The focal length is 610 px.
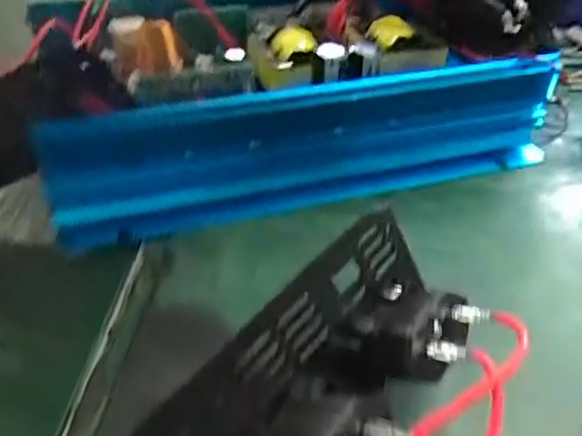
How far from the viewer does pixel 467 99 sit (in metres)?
0.308

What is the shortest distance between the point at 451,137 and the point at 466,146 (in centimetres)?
1.4

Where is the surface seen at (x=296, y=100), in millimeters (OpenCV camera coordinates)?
(2, -54, 279)

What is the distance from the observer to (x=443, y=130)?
1.047ft

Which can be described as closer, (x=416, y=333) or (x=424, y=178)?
(x=416, y=333)

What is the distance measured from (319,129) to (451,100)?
71mm

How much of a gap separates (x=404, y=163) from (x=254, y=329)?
0.162 metres

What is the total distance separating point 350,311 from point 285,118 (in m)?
0.105

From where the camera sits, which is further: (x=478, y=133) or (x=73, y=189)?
(x=478, y=133)

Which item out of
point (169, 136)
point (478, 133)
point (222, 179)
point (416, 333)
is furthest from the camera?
point (478, 133)

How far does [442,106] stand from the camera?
0.306m

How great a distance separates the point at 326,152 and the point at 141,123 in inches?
3.65

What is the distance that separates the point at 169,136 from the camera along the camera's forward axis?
0.267 meters

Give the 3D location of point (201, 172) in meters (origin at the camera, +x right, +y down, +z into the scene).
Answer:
(-0.042, -0.022, 0.287)

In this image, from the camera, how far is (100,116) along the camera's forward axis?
253mm

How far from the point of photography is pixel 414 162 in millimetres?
327

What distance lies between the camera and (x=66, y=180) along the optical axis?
0.875ft

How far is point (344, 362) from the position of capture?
0.684 ft

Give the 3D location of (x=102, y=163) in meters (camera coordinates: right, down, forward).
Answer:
(-0.083, -0.024, 0.267)

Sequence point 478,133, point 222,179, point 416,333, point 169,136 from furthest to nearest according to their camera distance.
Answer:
1. point 478,133
2. point 222,179
3. point 169,136
4. point 416,333

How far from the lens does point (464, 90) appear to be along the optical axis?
303 millimetres

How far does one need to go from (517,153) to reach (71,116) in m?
0.239

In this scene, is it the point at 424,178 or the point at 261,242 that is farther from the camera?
the point at 424,178
